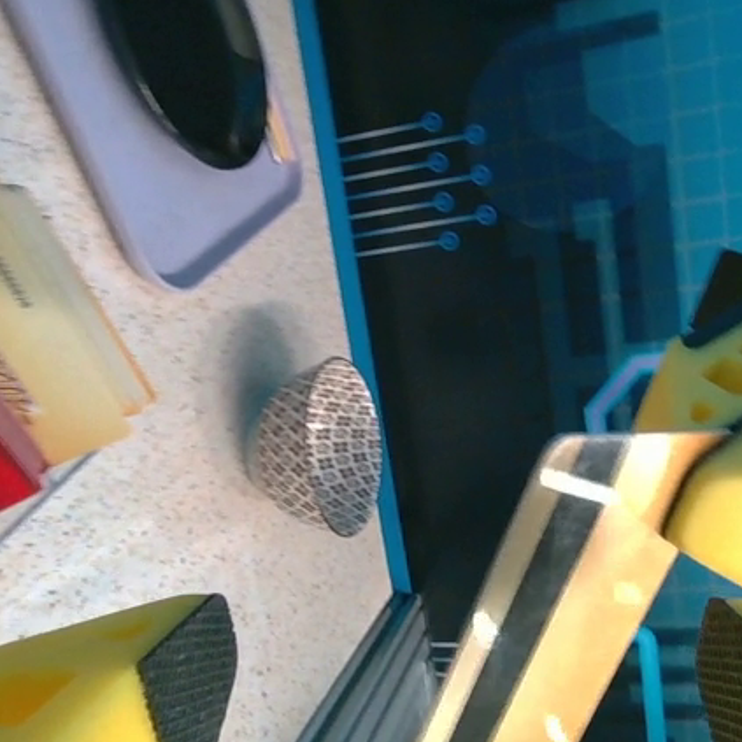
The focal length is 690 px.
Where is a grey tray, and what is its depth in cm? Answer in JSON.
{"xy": [181, 214], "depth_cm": 39.8}
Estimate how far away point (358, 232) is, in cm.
67.9
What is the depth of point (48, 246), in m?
0.215
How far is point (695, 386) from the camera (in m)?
0.129
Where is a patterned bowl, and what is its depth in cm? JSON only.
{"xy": [302, 460], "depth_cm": 40.2}
